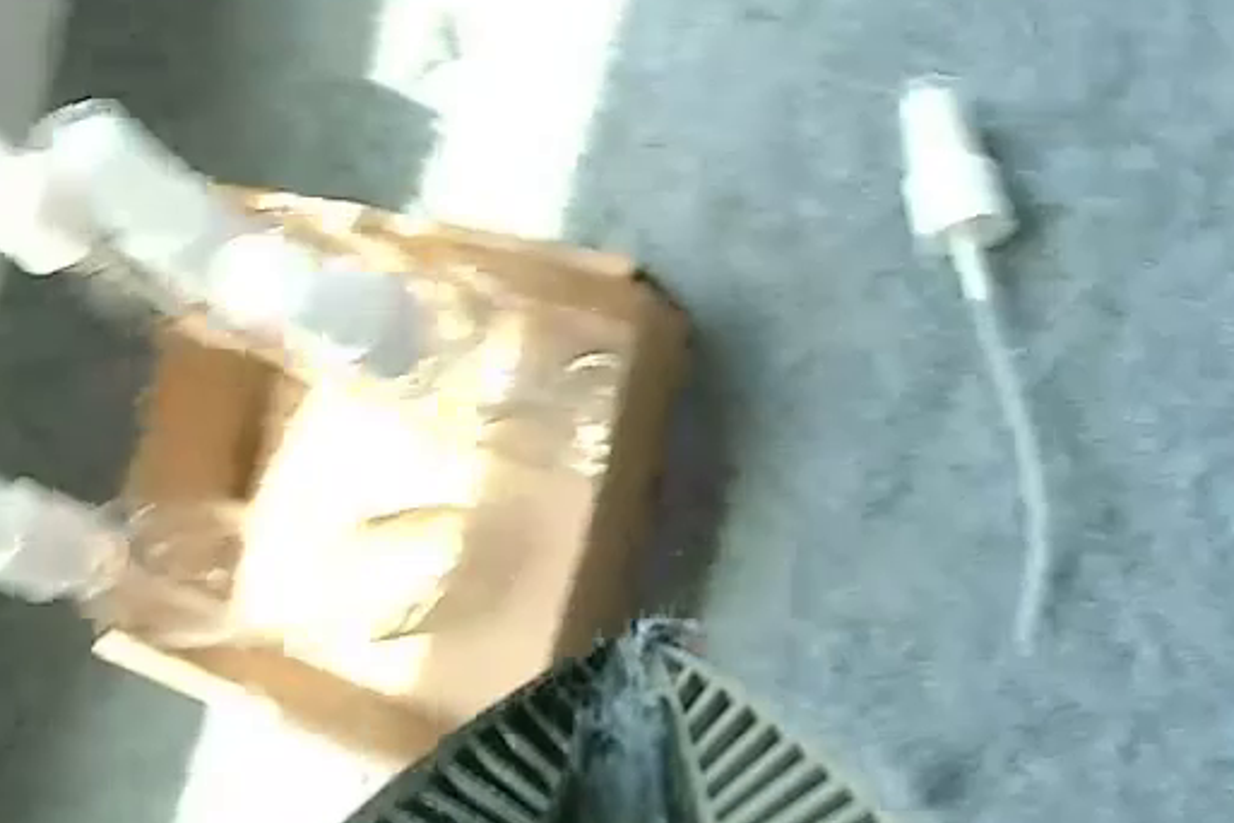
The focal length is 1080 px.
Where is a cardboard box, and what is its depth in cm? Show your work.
Pixel: (318, 460)
Edge pixels: (144, 433), (643, 538)
Size in pixels = √((643 - 144)² + (538 - 433)²) = 510 px
Actual size ≈ 16.1 cm
Depth = focal length × actual size / size in pixels = 1080 × 16.1 / 510 = 34.1 cm
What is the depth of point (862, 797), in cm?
10.0
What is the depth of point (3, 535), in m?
0.230
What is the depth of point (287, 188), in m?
0.372
